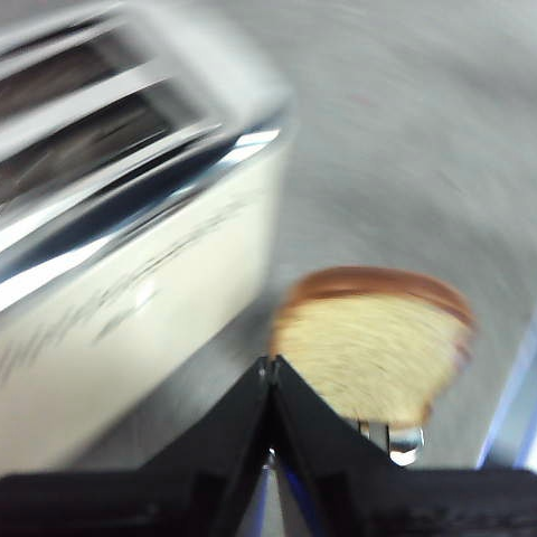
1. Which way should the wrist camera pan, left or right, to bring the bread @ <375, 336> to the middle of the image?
Right.
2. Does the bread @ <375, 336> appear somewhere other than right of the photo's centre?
No.
